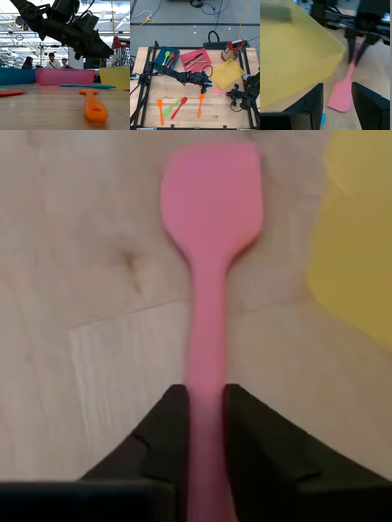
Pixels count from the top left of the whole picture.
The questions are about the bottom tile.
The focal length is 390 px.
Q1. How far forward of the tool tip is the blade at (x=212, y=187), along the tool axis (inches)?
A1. 1.6 inches.

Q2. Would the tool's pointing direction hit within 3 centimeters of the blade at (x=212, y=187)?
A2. No.

